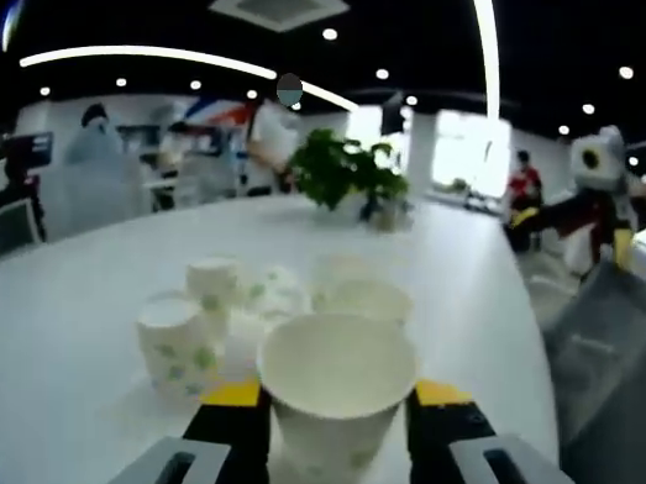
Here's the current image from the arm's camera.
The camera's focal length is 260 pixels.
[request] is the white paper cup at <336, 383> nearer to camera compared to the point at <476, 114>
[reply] Yes
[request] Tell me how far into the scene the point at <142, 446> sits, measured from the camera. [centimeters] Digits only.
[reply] 11.5
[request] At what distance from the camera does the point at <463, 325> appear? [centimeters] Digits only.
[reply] 31.7
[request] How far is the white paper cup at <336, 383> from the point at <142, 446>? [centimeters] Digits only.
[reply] 17.2
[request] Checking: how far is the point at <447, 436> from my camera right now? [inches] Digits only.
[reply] 2.1
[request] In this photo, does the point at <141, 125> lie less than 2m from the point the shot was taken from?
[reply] No
